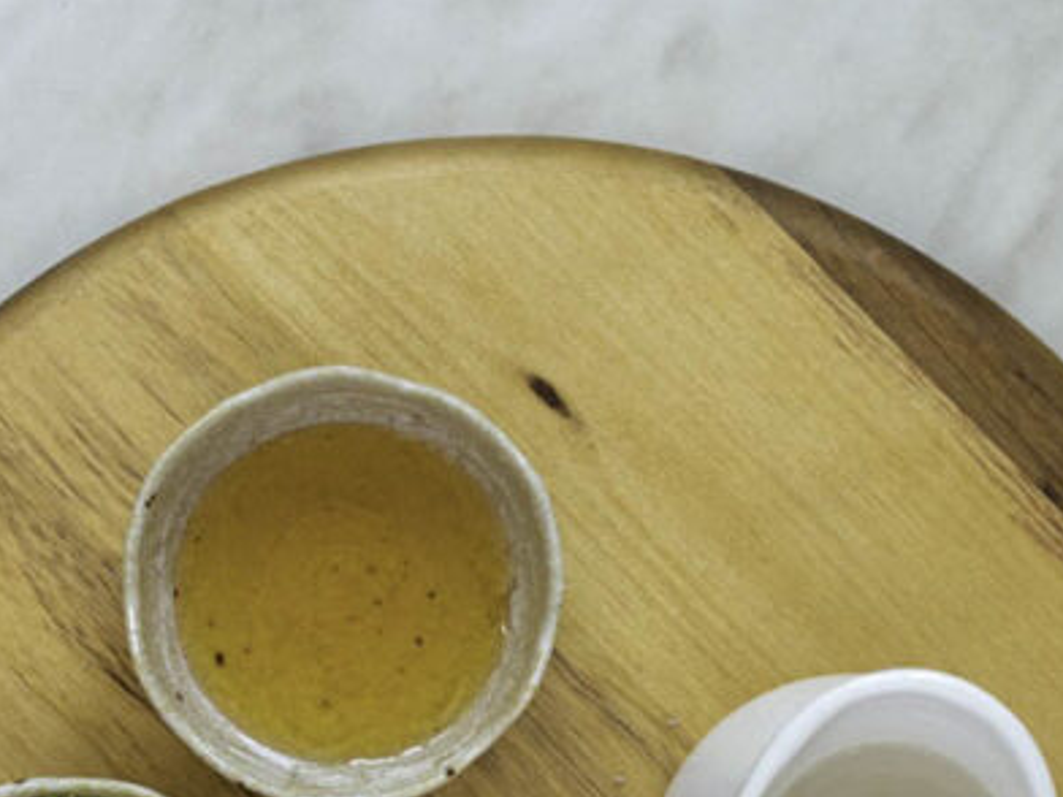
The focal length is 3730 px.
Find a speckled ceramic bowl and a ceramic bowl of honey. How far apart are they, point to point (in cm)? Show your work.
Speckled ceramic bowl: pixel (275, 424), depth ≈ 67.4 cm
Ceramic bowl of honey: pixel (343, 584), depth ≈ 68.3 cm
Offset across the image ≈ 3.1 cm
Depth offset = 68.3 − 67.4 = 0.9 cm
Straight-line distance = √(offset across the image² + depth offset²) = √(3.1² + 0.9²) = 3.2 cm
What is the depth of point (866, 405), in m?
0.694
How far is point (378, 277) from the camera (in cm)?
69.2
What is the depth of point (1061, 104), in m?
0.740
